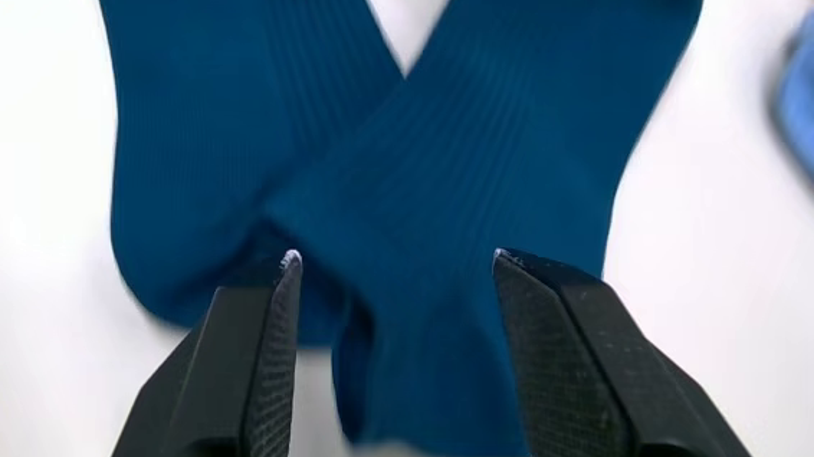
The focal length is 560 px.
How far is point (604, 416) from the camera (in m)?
0.06
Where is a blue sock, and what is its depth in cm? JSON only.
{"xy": [249, 53], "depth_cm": 15.3}
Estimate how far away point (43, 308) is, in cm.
12.6
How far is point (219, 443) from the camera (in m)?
0.06
